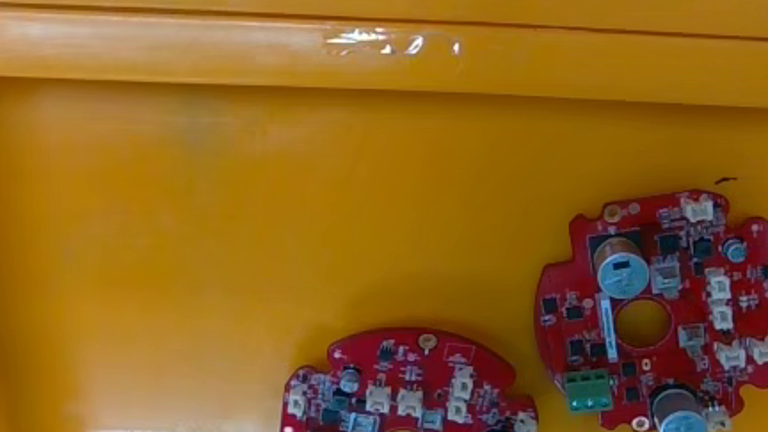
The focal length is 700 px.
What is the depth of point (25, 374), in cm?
25.5
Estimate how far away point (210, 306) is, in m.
0.248
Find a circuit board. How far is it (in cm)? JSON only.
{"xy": [729, 310], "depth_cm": 23.3}
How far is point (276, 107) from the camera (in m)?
0.224
